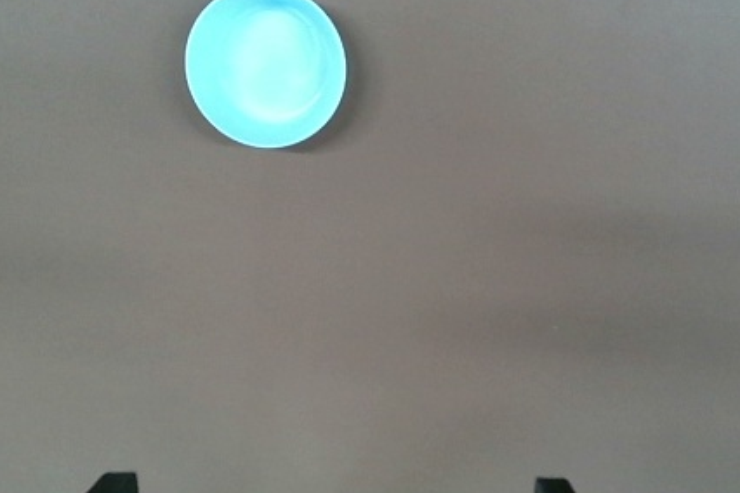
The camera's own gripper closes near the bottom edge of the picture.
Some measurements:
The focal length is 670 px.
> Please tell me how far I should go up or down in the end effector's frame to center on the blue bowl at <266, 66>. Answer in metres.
0.160 m up
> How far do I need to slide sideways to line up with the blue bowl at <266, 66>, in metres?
0.082 m to the left
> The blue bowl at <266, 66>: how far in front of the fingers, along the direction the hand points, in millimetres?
398 mm
